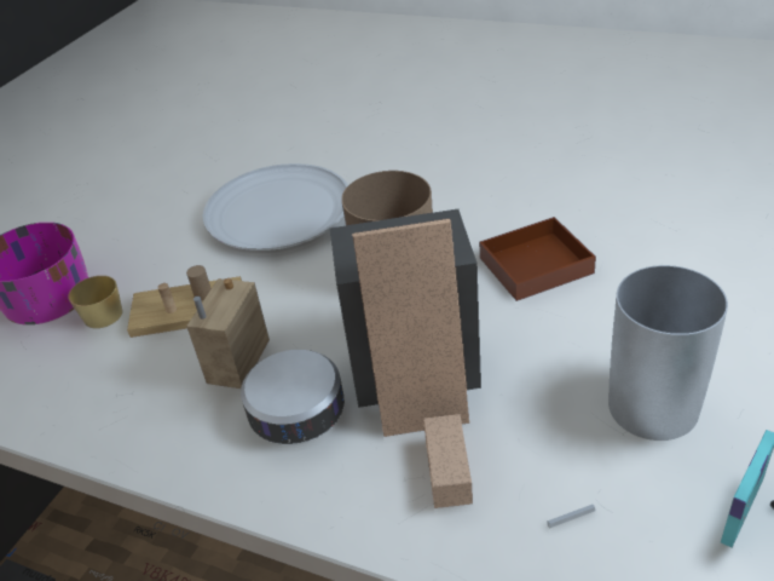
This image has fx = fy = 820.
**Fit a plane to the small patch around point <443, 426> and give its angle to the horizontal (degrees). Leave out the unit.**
0

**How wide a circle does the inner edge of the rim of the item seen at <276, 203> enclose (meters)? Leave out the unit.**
0.165

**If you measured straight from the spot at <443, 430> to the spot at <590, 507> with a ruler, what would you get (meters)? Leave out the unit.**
0.124

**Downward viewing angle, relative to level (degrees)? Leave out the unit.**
40

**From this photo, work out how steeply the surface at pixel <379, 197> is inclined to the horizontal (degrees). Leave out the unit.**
88

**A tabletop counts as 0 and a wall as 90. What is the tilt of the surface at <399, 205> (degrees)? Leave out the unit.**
86

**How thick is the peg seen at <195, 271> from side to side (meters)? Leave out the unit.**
0.019

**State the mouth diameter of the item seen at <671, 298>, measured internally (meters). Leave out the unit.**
0.076

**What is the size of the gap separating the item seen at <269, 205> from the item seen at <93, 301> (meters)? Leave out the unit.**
0.121

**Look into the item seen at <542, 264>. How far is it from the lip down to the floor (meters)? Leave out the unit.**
0.019

